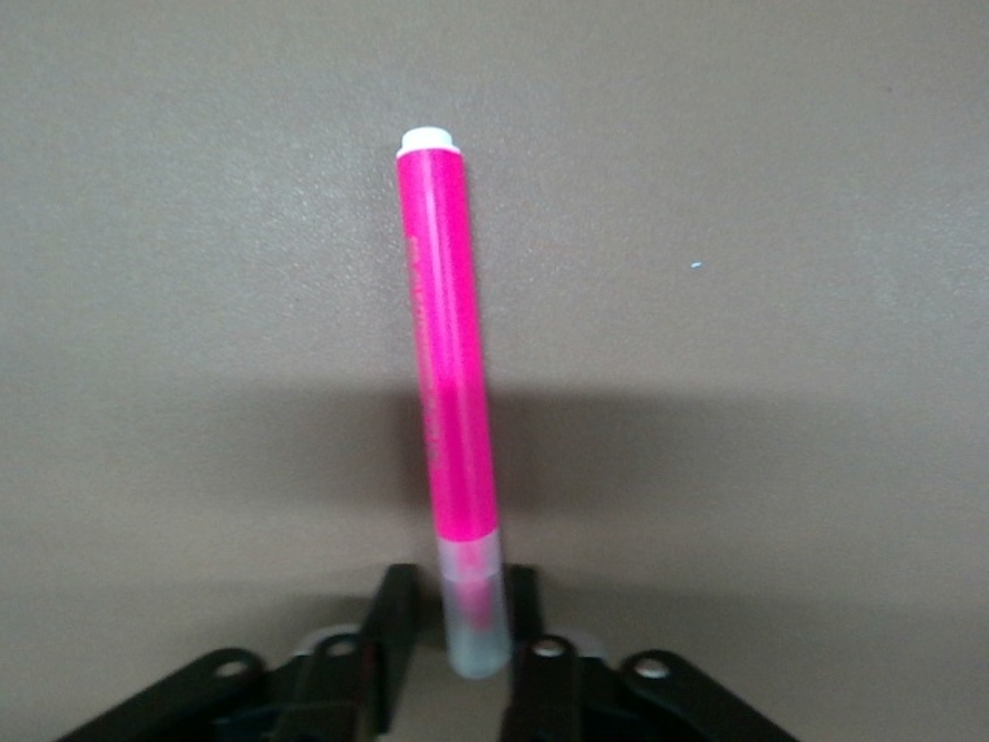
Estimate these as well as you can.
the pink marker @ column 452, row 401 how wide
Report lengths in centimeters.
About 1.5 cm.
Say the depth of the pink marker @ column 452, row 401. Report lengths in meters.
About 0.134 m.
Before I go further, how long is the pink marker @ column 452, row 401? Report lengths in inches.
About 5.1 in.
